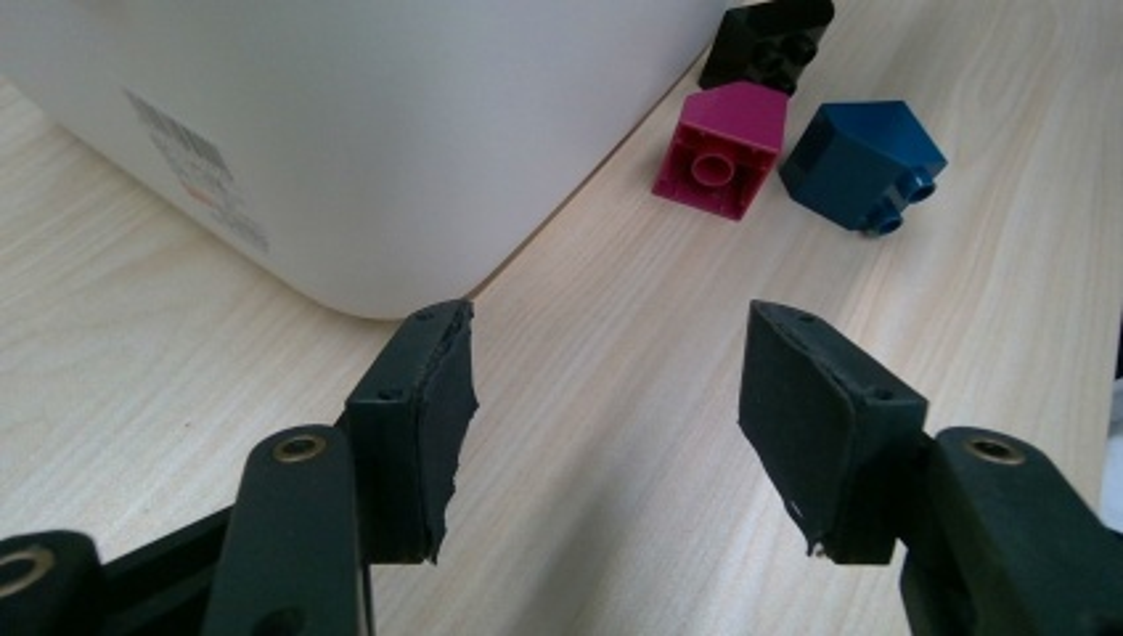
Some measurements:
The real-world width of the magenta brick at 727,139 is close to 31 millimetres.
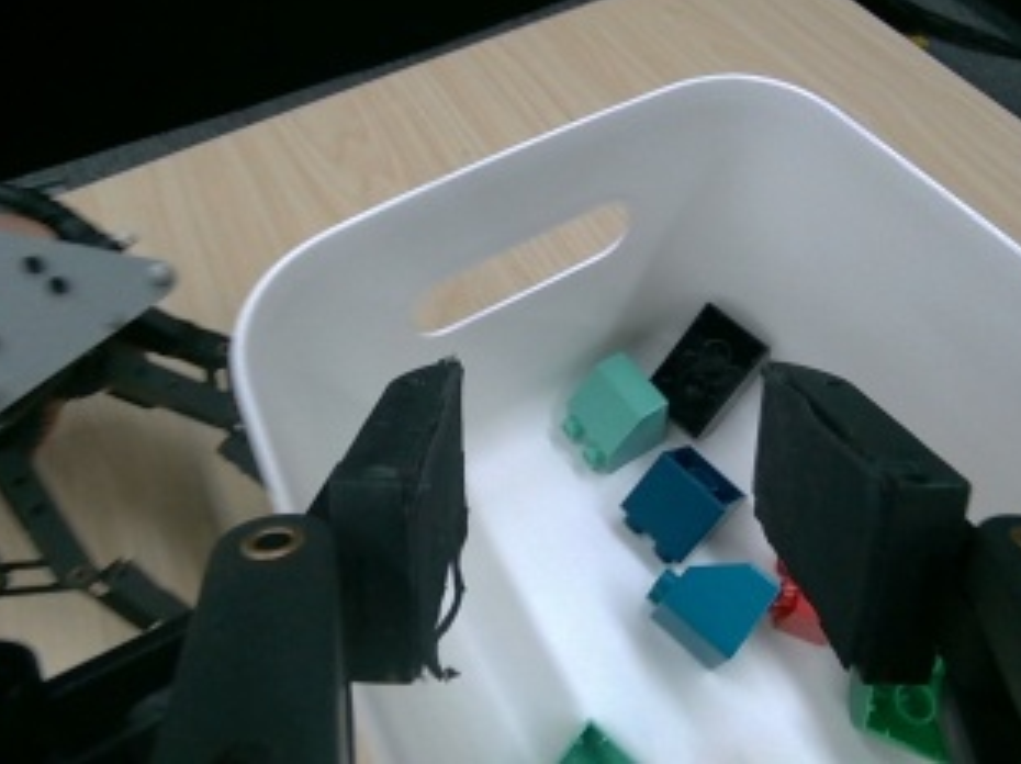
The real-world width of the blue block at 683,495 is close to 37 millimetres.
